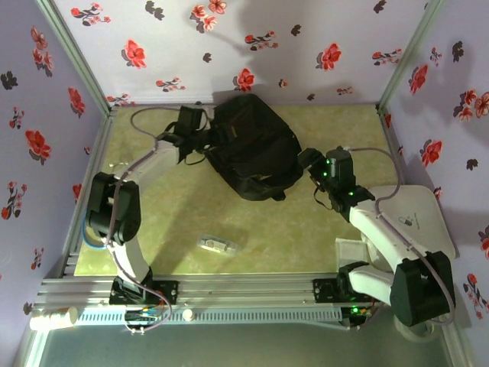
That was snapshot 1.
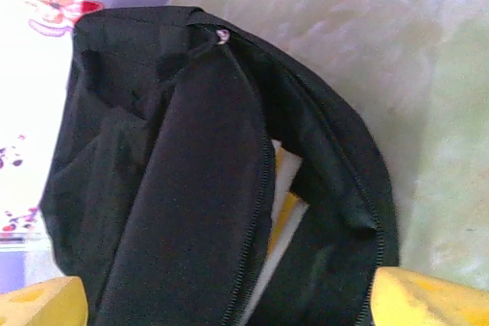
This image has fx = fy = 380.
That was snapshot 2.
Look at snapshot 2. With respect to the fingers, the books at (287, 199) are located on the right.
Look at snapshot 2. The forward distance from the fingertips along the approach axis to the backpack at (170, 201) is 106 mm.
